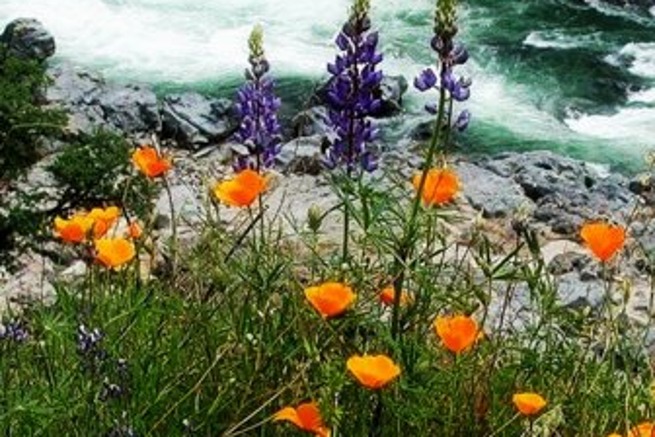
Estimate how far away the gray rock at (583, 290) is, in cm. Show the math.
Edge pixels: (556, 290), (605, 290)
Real size ≈ 24.4 cm
Apparent size = 605 - 556 = 49 px
Focal length ≈ 1250 px
Depth = focal length · real size / apparent size = 1250 · 24.4 / 49 = 622.4 cm
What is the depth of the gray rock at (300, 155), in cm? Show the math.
Edge pixels: (277, 157), (323, 157)
Real size ≈ 34.9 cm
Apparent size = 323 - 277 = 46 px
Depth = focal length · real size / apparent size = 1250 · 34.9 / 46 = 948.4 cm
